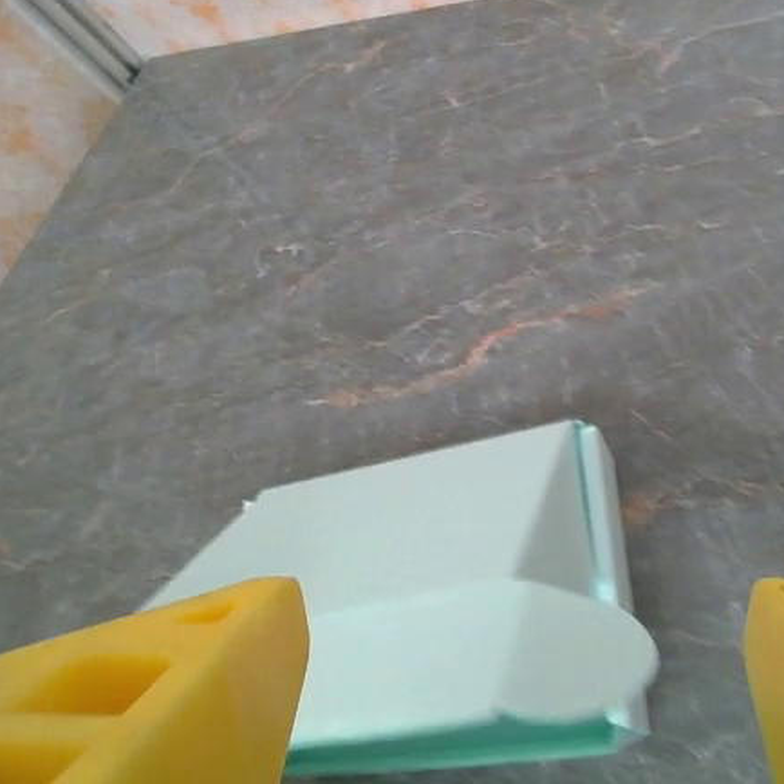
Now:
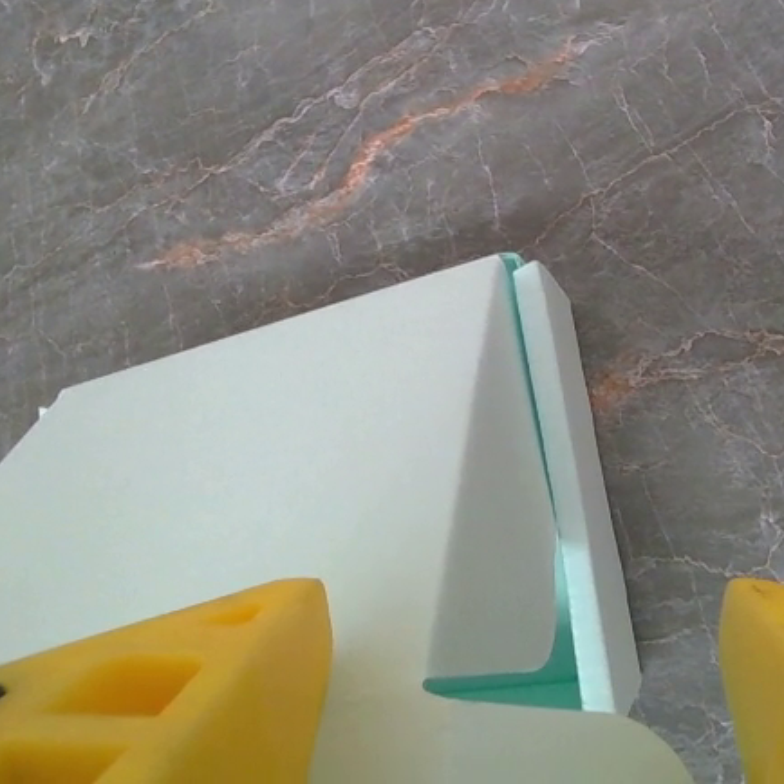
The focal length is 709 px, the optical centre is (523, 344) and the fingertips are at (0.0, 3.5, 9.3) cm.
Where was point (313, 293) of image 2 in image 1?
[433, 432]
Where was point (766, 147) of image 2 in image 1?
[747, 364]
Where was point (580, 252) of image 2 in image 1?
[622, 420]
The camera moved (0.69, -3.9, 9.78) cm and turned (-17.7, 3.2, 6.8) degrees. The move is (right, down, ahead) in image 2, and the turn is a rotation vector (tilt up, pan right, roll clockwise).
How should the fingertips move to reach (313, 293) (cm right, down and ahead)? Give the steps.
In image 1: (433, 432)
Lens distortion: small
Corrected for the turn = (433, 432) rotated by (17.7, -3.2, -6.8) degrees = (389, 224)
Disparity in x = 389 - 313 = 76 px
Pixels from centre = 389 - 523 = -134 px
Depth = (focal length × move right - pixels from centre × move ahead) / disparity = (709 × 0.69 - (-134) × 9.78) / 76 = (489.21 - (-1310.52)) / 76 = 1799.73 / 76 = 23.7 cm
Right of the camera = (x - centre x) × depth / focal length = (313 - 523) × 23.7 / 709 = -7.0 cm
Down from the camera = (y - centre y) × depth / focal length = (293 - 344) × 23.7 / 709 = -1.7 cm
Offset = (right, down, depth) - fingertips = (-7.0, -1.7, 23.7) - (0.0, 3.5, 9.3) = (-7.0, -5.2, 14.4) cm
Between the fingers? no
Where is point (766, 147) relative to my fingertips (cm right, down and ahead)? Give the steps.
In image 1: (747, 364)
Lens distortion: small
Corrected for the turn = (747, 364) rotated by (17.7, -3.2, -6.8) degrees = (701, 116)
Disparity in x = 701 - 766 = -65 px
Pixels from centre = 701 - 523 = 178 px
Depth = (focal length × move right - pixels from centre × move ahead) / disparity = (709 × 0.69 - 178 × 9.78) / (-65) = (489.21 - 1740.84) / (-65) = -1251.63 / (-65) = 19.3 cm
Right of the camera = (x - centre x) × depth / focal length = (766 - 523) × 19.3 / 709 = 6.6 cm
Down from the camera = (y - centre y) × depth / focal length = (147 - 344) × 19.3 / 709 = -5.4 cm
Offset = (right, down, depth) - fingertips = (6.6, -5.4, 19.3) - (0.0, 3.5, 9.3) = (6.6, -8.9, 10.0) cm
Between the fingers? no
